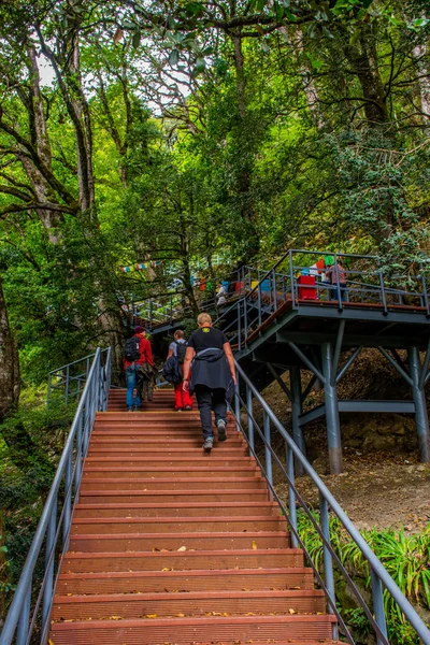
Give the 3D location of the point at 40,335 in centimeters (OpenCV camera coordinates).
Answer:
(-505, 39, 1457)

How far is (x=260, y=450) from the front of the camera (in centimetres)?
1400

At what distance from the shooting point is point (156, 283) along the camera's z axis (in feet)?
47.1

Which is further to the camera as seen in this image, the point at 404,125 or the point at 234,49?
the point at 234,49

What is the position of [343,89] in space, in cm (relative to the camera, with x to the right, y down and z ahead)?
(303, -548, 1187)

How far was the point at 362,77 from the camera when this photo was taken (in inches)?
474

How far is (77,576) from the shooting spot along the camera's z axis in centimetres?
413

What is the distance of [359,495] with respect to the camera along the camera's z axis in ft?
27.3

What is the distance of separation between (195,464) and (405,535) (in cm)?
267

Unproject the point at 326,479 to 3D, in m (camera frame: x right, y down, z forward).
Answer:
(2.07, 2.93, 9.38)

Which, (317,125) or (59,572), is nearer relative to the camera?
(59,572)

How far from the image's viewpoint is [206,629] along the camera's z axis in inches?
143

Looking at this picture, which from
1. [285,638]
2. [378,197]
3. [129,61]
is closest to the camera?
[285,638]

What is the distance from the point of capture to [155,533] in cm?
482

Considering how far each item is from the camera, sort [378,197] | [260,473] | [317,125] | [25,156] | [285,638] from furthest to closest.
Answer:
[25,156] → [317,125] → [378,197] → [260,473] → [285,638]

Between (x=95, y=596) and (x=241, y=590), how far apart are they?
1.16 metres

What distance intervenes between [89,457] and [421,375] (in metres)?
7.55

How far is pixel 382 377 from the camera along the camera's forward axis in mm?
13523

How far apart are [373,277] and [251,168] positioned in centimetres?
437

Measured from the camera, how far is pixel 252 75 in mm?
13992

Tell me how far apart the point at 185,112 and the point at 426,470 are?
65.4 feet

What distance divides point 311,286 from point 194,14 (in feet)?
19.0

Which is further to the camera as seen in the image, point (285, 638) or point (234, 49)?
point (234, 49)
